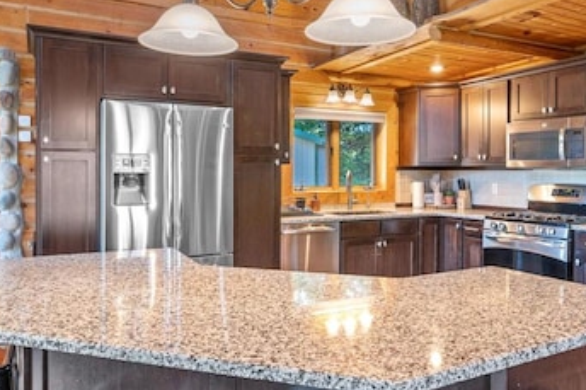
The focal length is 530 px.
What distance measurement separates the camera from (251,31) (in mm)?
5022

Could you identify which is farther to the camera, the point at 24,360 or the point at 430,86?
the point at 430,86

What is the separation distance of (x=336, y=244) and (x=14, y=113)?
2869 millimetres

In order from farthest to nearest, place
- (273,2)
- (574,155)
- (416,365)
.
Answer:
(574,155) → (273,2) → (416,365)

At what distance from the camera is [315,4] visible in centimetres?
520

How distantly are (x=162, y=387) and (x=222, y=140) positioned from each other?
2.83m

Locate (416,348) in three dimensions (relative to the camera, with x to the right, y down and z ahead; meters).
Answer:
(0.28, 0.35, 1.24)

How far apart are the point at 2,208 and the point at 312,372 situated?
3.53 metres

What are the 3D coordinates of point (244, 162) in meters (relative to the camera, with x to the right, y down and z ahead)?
(-0.41, -0.27, 4.29)

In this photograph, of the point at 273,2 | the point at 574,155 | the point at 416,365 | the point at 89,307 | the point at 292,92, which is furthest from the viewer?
the point at 292,92

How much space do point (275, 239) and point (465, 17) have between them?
7.33 feet

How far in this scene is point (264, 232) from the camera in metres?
4.41

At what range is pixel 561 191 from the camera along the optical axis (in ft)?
15.6

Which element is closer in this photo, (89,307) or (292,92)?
(89,307)

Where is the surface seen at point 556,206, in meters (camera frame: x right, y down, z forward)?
(2.29, 0.09, 4.78)

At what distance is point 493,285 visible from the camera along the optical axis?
6.20ft

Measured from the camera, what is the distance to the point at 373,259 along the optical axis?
4.94 m

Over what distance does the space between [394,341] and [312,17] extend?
4.56m

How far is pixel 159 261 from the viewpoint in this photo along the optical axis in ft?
7.69

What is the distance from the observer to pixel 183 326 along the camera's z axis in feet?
4.54

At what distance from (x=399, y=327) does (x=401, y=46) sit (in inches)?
122

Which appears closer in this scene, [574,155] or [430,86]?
[574,155]

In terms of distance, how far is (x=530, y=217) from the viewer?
14.7 feet
